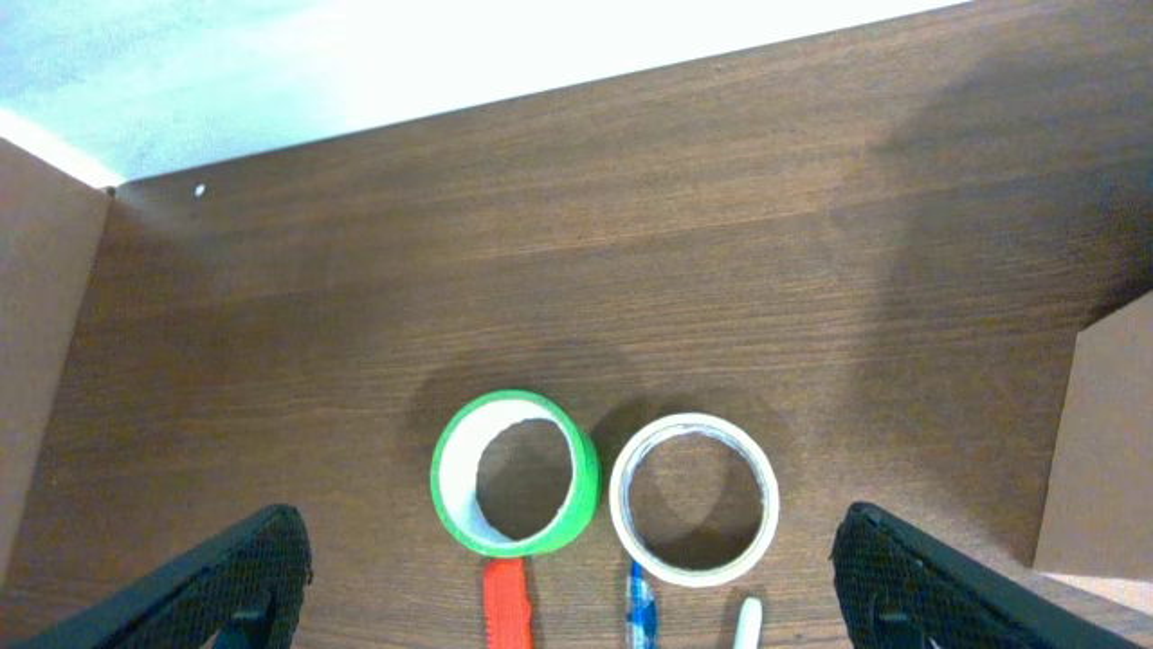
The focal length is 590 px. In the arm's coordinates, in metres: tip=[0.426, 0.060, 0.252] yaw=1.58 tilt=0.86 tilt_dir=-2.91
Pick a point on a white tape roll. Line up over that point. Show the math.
White tape roll: at (694, 500)
Spot straight below the gripper: (687, 551)
Offset right in the picture ~ 0.005 m
Offset up in the picture ~ 0.028 m
Picture right, in the arm's axes = (cos(yaw), sin(yaw)) = (cos(1.58), sin(1.58)) = (-0.009, 1.000)
Picture up, in the arm's axes = (-sin(yaw), cos(yaw)) = (-1.000, -0.009)
Move = offset right * picture right + offset up * picture up = 0.005 * (-0.009, 1.000) + 0.028 * (-1.000, -0.009) = (-0.028, 0.005) m
Goal = tip + move = (0.426, 0.060) + (-0.028, 0.005) = (0.398, 0.065) m
Length of the move = sqrt((-0.028)**2 + 0.005**2) = 0.028 m
Lined up before the move (within 0.02 m)? 0.028 >= 0.02, so no
